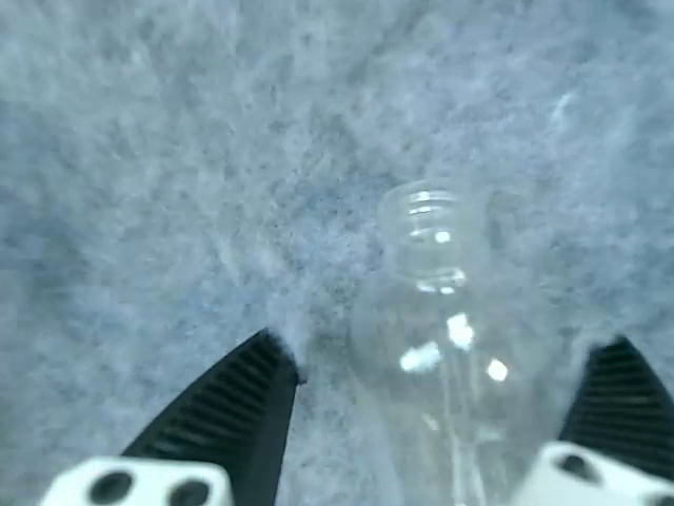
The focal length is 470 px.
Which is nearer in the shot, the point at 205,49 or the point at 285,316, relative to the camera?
the point at 205,49

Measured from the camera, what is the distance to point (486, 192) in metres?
0.10

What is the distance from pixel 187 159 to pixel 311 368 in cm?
6.1

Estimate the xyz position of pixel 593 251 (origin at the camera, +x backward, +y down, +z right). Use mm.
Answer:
(-110, 0, 59)

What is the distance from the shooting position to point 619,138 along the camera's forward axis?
0.326ft

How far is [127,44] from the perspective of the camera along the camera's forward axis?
95mm

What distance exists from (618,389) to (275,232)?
78mm

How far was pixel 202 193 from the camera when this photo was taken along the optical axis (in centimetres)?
10.7

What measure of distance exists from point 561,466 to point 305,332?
65mm

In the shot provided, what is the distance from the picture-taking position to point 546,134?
100 mm

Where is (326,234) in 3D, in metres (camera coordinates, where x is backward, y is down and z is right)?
(-0.110, -0.004, -0.002)

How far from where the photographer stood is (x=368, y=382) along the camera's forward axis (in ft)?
0.40

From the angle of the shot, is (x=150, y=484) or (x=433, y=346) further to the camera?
(x=433, y=346)

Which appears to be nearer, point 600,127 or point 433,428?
point 600,127

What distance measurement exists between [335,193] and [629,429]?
7.1cm

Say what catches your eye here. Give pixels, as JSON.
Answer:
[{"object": "clear bottle", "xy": [443, 317]}]

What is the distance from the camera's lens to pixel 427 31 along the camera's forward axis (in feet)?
0.30

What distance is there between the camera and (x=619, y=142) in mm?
100
